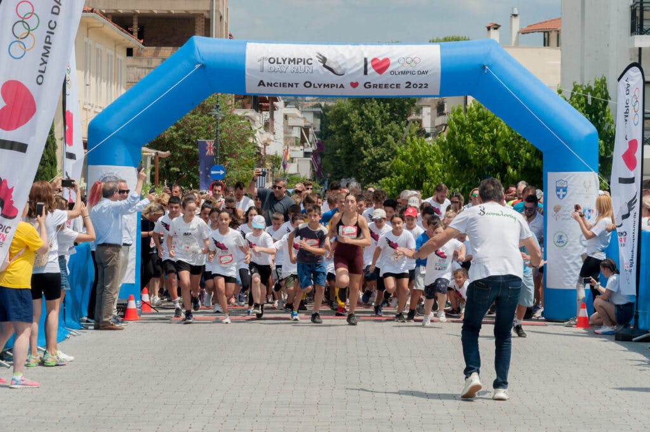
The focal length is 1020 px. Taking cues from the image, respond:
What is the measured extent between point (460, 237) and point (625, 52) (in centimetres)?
2533

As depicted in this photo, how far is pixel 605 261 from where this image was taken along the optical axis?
1389 cm

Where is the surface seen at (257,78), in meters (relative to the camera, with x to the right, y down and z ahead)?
(-1.04, -2.11, 15.71)

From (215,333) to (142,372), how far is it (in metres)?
3.26

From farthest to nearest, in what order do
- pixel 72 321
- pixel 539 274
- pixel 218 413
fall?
1. pixel 539 274
2. pixel 72 321
3. pixel 218 413

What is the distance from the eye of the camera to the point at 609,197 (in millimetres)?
14344

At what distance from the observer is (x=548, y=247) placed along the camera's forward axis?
1541 cm

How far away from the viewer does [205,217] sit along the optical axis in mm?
17047

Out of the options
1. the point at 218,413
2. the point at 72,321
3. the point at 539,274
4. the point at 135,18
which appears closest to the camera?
the point at 218,413

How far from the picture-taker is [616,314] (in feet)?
44.3

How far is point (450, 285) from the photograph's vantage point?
15.4m

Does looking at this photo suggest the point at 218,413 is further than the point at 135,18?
No

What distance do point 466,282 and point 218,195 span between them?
6.47 m

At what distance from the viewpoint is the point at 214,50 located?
612 inches

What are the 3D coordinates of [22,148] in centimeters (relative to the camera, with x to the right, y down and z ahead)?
(-242, -54, 817)

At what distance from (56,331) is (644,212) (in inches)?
321

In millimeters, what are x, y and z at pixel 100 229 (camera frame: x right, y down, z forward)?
(-2964, 184, 13492)

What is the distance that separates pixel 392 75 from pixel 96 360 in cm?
707

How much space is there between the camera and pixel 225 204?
56.3 ft

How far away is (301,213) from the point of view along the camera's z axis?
16172 millimetres

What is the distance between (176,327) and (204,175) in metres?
20.1

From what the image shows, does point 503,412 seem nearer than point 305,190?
Yes
